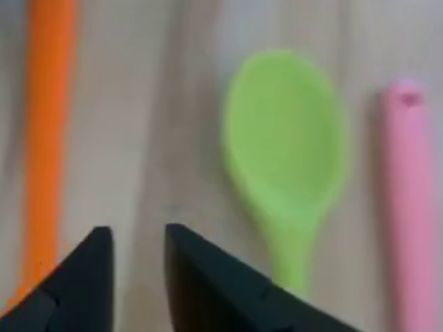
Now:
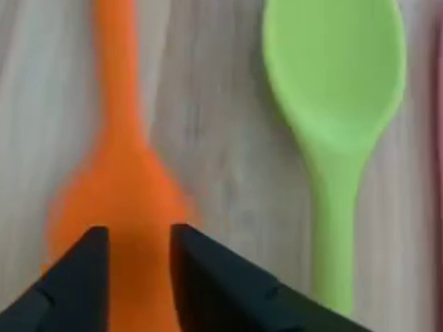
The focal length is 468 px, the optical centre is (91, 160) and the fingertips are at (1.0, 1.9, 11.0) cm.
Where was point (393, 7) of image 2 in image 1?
[337, 105]
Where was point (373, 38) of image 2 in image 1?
[315, 130]
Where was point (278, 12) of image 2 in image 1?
[237, 109]
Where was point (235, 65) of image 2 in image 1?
[204, 155]
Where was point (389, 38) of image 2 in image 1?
[332, 129]
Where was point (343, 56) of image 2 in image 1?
[289, 146]
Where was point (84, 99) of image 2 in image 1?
[82, 181]
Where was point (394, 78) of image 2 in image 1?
[338, 159]
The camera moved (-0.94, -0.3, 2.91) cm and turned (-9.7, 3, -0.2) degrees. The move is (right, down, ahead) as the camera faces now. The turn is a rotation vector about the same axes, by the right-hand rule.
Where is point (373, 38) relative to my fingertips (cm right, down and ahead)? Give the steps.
Match in image 1: (315, 130)
Lens distortion: small
With the camera's turn undone = (315, 130) rotated by (9.7, -3, 0.2) degrees = (291, 51)
Shift in x = 291 - 373 = -82 px
Pixels from centre = 291 - 91 = 200 px
Depth = (focal length * move right - pixels from centre * move ahead) / shift = (468 * (-0.94) - 200 * 2.91) / (-82) = (-439.92 - 582) / (-82) = -1021.92 / (-82) = 12.5 cm
Right of the camera = (x - centre x) * depth / focal length = (373 - 91) * 12.5 / 468 = 7.5 cm
Down from the camera = (y - centre y) * depth / focal length = (38 - 160) * 12.5 / 468 = -3.3 cm
Offset = (right, down, depth) - fingertips = (7.5, -3.3, 12.5) - (1.0, 1.9, 11.0) = (6.5, -5.2, 1.5) cm
Is that point where the fingertips would close? no
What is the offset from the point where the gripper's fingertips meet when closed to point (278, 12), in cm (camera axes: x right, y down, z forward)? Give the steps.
Match in image 1: (237, 109)
Lens distortion: small
With the camera's turn undone = (237, 109) rotated by (9.7, -3, 0.2) degrees = (215, 28)
Shift in x = 215 - 278 = -63 px
Pixels from centre = 215 - 91 = 124 px
Depth = (focal length * move right - pixels from centre * move ahead) / shift = (468 * (-0.94) - 124 * 2.91) / (-63) = (-439.92 - 360.84) / (-63) = -800.76 / (-63) = 12.7 cm
Right of the camera = (x - centre x) * depth / focal length = (278 - 91) * 12.7 / 468 = 5.1 cm
Down from the camera = (y - centre y) * depth / focal length = (12 - 160) * 12.7 / 468 = -4.0 cm
Offset = (right, down, depth) - fingertips = (5.1, -4.0, 12.7) - (1.0, 1.9, 11.0) = (4.1, -5.9, 1.7) cm
Is that point where the fingertips would close? no
